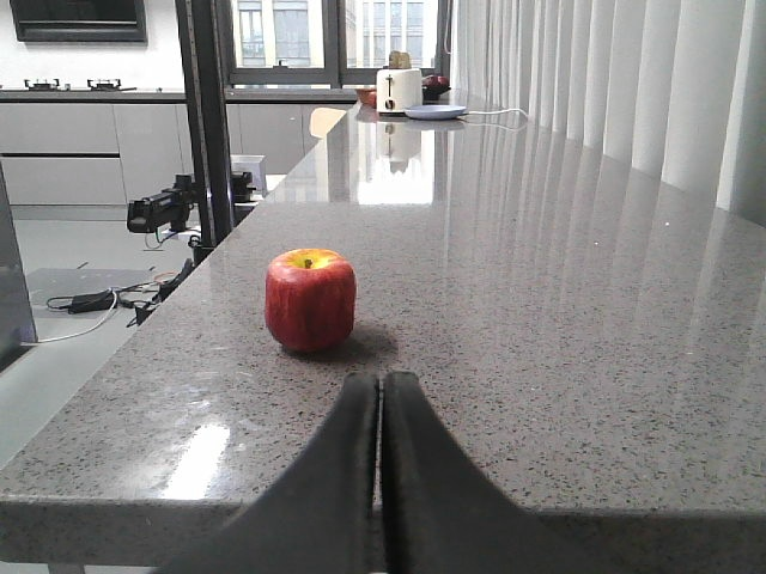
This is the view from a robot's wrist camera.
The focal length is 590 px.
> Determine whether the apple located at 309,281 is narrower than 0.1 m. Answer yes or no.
yes
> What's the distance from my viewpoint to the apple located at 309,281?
0.394 m
